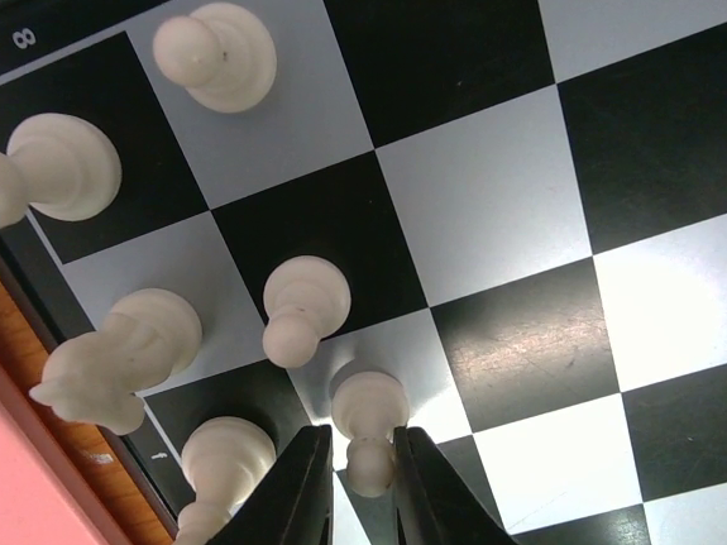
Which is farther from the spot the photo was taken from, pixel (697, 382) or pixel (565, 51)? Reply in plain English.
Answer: Between pixel (565, 51) and pixel (697, 382), the one that lies farther from the camera is pixel (697, 382).
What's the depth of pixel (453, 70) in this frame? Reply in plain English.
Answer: The distance from the camera to pixel (453, 70) comes out to 8cm.
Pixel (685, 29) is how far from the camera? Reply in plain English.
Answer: Seen from the camera, pixel (685, 29) lies at a depth of 8cm.
